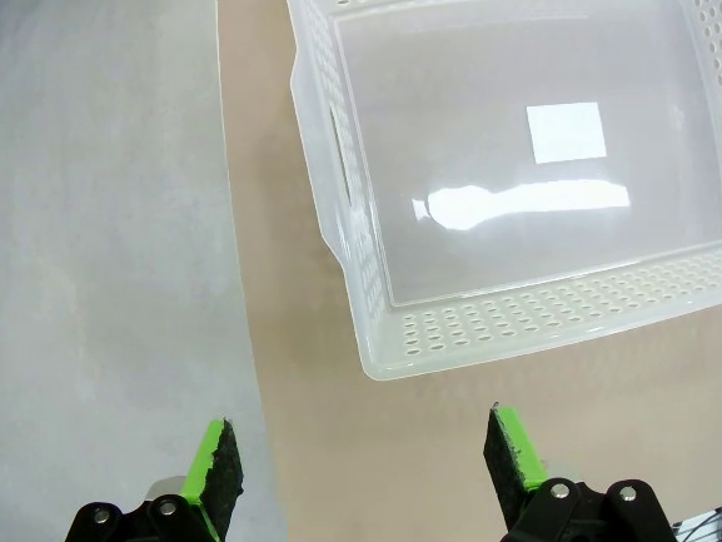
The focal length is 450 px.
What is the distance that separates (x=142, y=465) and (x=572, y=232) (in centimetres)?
144.4

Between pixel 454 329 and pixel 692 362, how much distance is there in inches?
8.13

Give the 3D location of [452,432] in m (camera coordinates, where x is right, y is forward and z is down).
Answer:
(0.063, 0.290, 0.109)

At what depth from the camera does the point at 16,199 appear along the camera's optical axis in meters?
1.130

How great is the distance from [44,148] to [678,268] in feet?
4.869

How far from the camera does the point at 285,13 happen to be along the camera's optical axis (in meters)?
0.247

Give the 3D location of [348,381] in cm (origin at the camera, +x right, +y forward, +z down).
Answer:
(-0.8, 28.7, 7.1)

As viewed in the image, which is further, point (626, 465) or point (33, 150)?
point (33, 150)

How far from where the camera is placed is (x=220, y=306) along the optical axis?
113.5 cm

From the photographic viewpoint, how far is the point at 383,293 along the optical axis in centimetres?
26.8

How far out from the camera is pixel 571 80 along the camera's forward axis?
0.245 metres

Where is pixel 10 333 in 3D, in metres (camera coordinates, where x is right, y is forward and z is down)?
(-1.194, 1.209, 0.203)

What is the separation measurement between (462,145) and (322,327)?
0.460 feet

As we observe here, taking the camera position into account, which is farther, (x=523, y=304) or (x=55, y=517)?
(x=55, y=517)

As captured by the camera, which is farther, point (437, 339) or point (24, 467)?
point (24, 467)

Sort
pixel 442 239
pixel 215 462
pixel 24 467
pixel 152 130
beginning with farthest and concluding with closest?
1. pixel 24 467
2. pixel 152 130
3. pixel 442 239
4. pixel 215 462

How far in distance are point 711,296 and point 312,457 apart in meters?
0.274

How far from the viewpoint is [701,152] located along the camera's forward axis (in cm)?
24.4

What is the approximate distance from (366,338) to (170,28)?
1180mm

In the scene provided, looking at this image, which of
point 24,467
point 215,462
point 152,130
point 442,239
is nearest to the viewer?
point 215,462

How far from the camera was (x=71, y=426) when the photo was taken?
4.092 feet

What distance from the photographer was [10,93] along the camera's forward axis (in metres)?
1.074

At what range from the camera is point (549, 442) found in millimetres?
288
